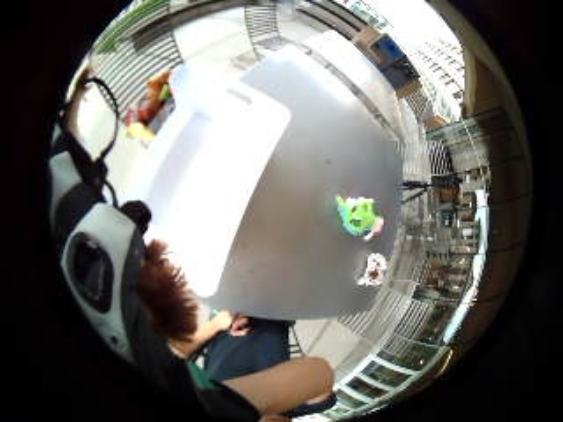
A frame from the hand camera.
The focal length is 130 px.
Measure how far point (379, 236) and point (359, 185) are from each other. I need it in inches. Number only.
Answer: 10.9
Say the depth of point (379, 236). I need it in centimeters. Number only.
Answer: 53.3
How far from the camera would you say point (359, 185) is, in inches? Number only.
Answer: 18.9
